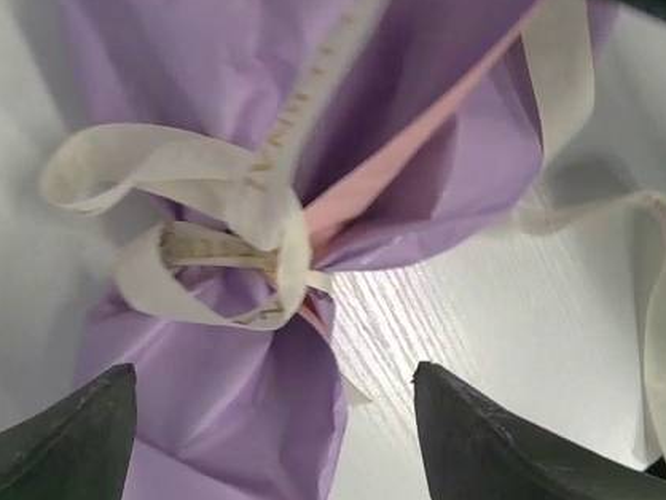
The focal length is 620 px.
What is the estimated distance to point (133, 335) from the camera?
23.2 centimetres

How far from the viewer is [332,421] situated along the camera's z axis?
0.231m

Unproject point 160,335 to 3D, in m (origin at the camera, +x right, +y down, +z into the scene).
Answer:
(-0.067, 0.033, 0.229)

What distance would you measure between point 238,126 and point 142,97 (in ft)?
0.145

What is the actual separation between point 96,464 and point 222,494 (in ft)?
0.427

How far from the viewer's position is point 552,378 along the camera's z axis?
0.340 metres

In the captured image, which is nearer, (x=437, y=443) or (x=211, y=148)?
(x=437, y=443)

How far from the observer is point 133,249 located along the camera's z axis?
24.5 cm

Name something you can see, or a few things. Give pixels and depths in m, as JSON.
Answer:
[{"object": "ribbon knot", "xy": [247, 257], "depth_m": 0.230}]

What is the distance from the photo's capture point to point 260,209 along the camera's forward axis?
0.680 ft

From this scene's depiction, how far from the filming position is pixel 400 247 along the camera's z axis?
0.813ft

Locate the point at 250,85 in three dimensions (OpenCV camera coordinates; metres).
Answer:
(-0.030, -0.059, 0.224)

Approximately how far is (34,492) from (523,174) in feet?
0.737

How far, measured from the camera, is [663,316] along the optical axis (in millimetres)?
367

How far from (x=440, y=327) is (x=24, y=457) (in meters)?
0.259

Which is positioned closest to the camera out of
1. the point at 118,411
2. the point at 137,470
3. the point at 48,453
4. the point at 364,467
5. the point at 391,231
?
the point at 48,453

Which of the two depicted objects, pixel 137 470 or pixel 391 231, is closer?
pixel 137 470

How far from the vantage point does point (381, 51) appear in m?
0.252
